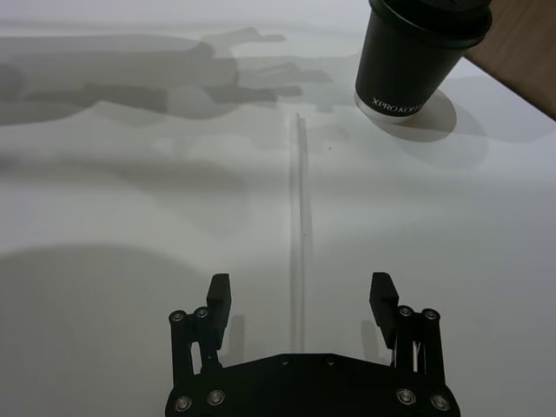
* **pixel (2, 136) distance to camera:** 0.27 meters
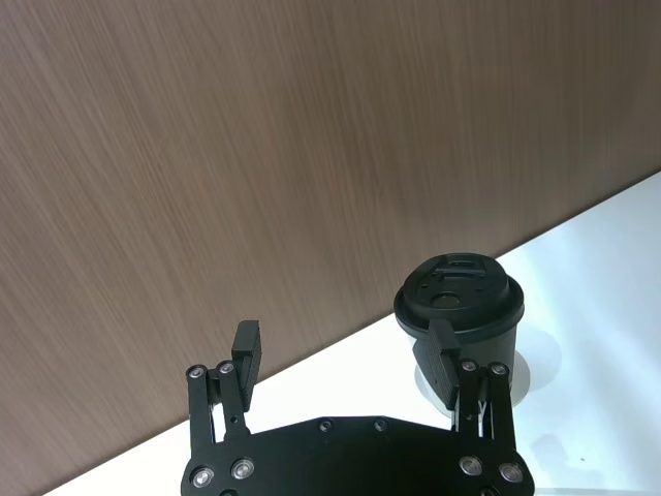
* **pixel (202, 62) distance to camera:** 0.31 meters
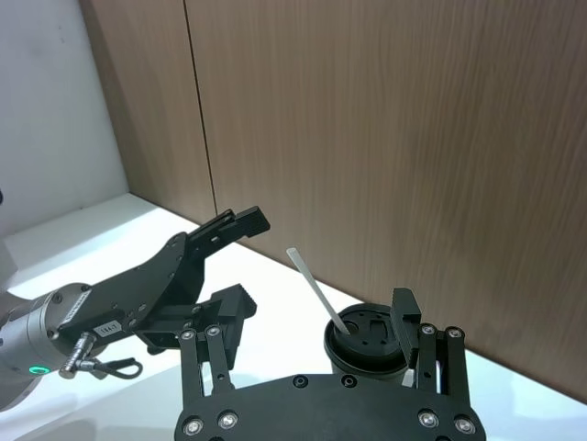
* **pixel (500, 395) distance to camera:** 0.40 meters
